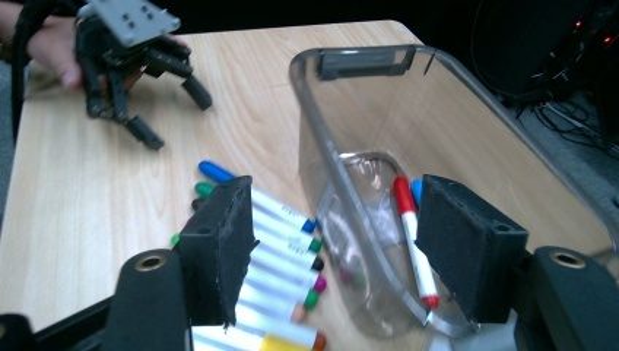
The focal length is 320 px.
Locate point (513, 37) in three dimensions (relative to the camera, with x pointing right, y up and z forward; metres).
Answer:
(0.879, 0.594, 1.354)

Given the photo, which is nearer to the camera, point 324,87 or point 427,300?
point 427,300

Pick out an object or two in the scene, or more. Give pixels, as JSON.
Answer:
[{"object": "red marker", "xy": [410, 236]}]

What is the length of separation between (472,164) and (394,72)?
0.115 m

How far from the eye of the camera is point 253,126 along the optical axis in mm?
388

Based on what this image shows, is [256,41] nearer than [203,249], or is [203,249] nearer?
[203,249]

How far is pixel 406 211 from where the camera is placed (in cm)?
32.0

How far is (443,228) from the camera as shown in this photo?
8.3 cm

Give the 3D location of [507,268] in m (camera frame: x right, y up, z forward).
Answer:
(0.042, -0.020, 0.067)

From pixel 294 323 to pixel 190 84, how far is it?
0.285 meters

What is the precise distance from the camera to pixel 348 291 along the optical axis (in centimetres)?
26.3

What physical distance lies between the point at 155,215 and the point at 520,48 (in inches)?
63.64

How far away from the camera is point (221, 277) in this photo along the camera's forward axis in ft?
0.221

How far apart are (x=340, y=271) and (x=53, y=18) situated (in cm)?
39.2

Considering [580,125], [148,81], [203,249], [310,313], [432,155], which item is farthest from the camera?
[580,125]

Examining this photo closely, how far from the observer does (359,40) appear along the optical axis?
549 millimetres

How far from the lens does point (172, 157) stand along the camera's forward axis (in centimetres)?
34.3

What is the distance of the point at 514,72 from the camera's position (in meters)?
1.435
